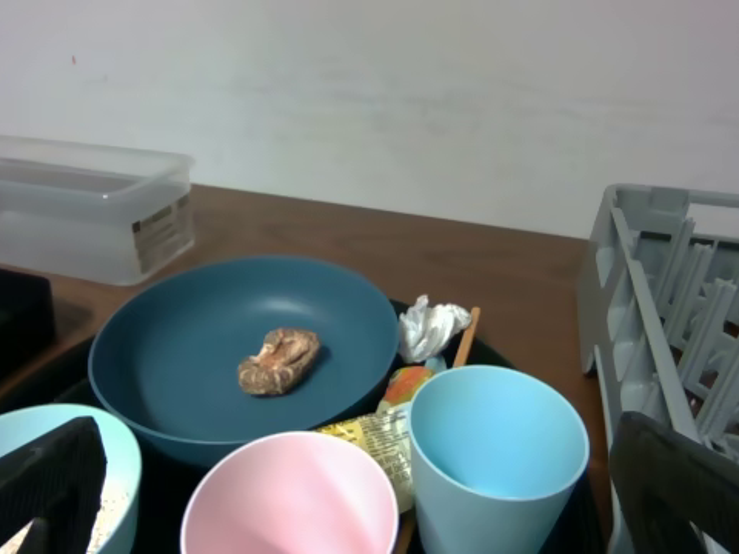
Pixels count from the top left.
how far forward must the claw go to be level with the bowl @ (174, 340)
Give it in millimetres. 253 mm
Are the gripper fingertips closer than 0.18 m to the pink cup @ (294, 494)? Yes
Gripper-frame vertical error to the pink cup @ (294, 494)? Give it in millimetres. 103 mm down
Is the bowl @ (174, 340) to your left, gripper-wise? Yes
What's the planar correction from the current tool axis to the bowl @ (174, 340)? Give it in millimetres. 141 mm left, 133 mm down
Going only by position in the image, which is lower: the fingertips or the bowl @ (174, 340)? The fingertips
